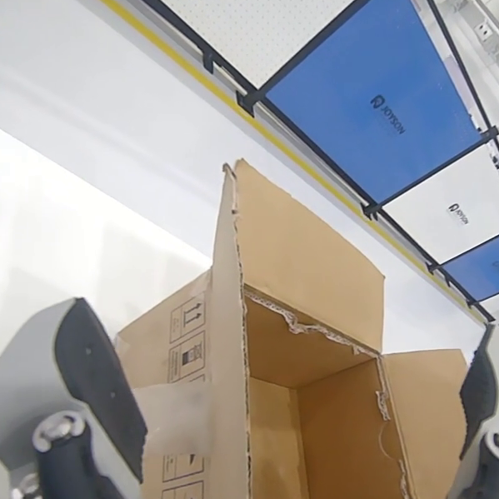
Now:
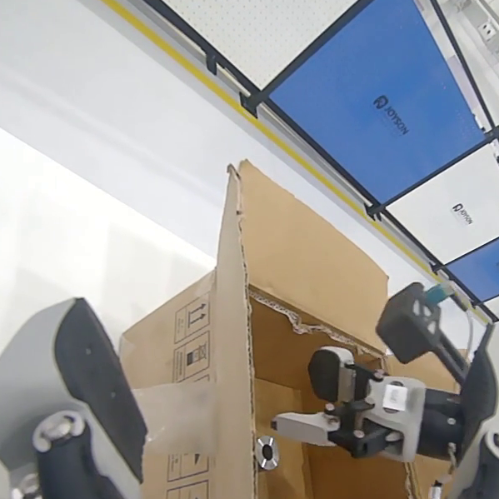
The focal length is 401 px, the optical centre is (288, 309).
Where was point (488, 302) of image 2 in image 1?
[484, 302]
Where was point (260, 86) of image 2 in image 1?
[257, 85]
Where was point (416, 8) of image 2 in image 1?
[413, 8]
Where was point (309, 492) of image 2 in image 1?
[305, 492]
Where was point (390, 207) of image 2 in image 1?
[386, 207]
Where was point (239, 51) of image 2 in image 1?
[236, 49]
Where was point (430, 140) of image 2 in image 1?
[426, 140]
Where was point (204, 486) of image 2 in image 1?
[199, 486]
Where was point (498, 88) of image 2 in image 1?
[494, 89]
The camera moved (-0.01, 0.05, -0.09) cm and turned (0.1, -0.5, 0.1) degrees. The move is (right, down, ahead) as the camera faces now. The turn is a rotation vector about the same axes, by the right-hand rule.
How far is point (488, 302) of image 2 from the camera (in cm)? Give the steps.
In image 1: (484, 302)
Lens distortion: small
With the camera's turn undone = (484, 302) rotated by (-0.1, 0.5, -0.1) degrees = (488, 302)
Disparity in x = 488 − 488 = 0 px, too small to triangulate
Depth by eye ≈ 451.9 cm
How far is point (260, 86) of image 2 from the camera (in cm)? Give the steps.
In image 1: (257, 85)
Lens distortion: small
With the camera's turn undone = (257, 85) rotated by (-0.1, 0.5, -0.1) degrees = (260, 86)
Disparity in x = 260 − 260 = 0 px, too small to triangulate
Depth by eye ≈ 236.2 cm
